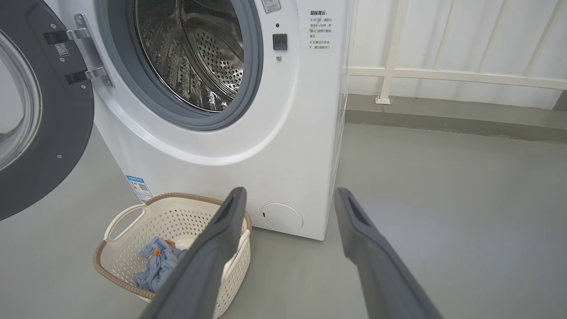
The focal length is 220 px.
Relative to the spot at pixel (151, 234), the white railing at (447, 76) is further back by 42.2 cm.
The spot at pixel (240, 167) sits 46.7 cm from the camera.
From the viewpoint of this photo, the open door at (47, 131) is 37.6 cm away.
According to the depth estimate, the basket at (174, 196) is 53.7 cm from the camera.
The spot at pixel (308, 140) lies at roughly 38.2 cm from the camera.
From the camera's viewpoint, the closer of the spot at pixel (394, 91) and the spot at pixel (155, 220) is the spot at pixel (155, 220).
